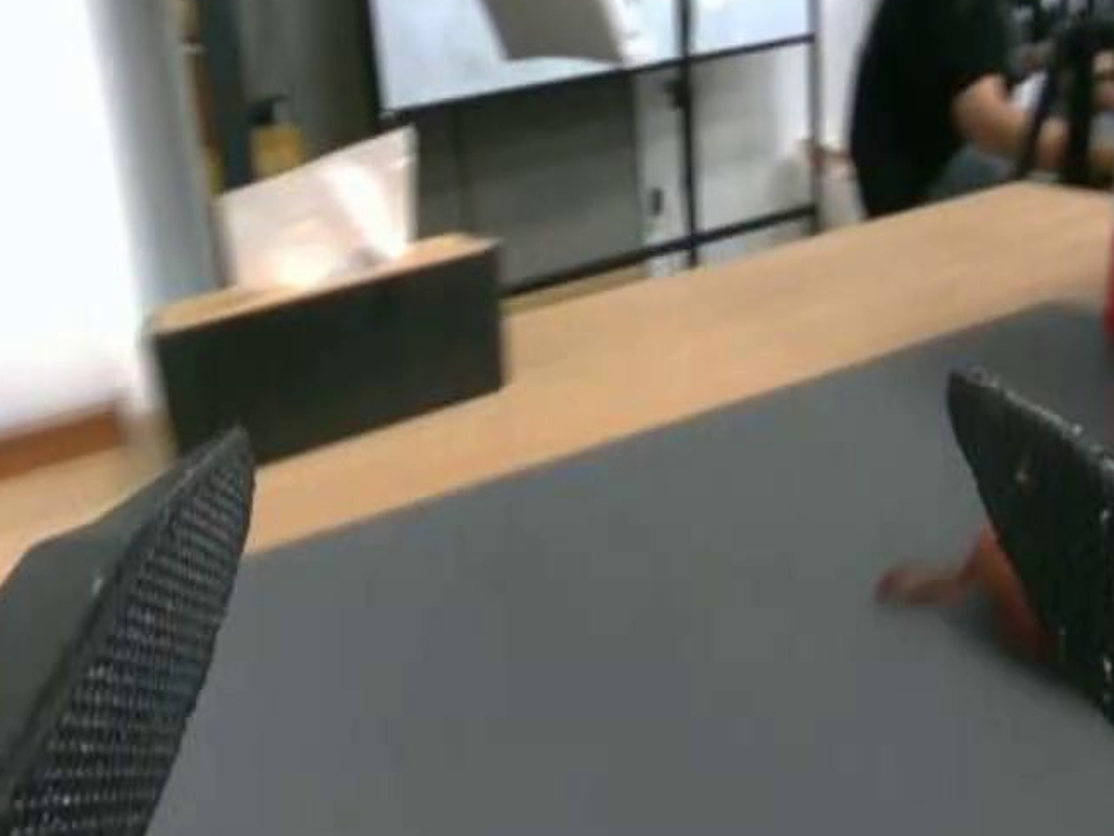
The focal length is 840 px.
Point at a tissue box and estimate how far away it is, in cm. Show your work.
Position in the image: (329, 336)
Endpoints: (164, 397), (502, 312)
Size in the image = √((502 - 164)² + (397 - 312)²) = 349 px
Real size ≈ 20.8 cm
Distance from the camera = focal length × real size / size in the image = 840 × 20.8 / 349 = 50.1 cm
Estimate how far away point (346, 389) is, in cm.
52.1
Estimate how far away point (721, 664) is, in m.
0.330
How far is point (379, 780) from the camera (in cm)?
28.9
